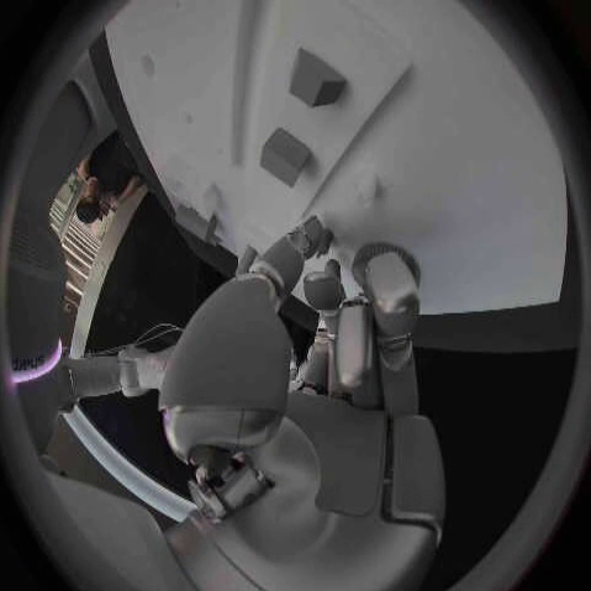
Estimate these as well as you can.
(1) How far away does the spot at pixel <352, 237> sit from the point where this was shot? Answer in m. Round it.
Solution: 0.13 m
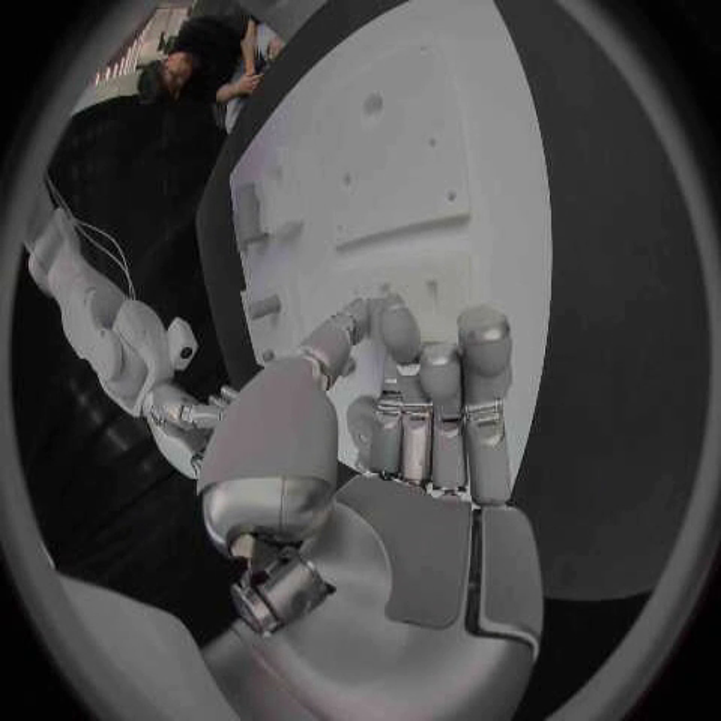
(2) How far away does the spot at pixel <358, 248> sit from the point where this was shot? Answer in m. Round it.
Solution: 0.16 m
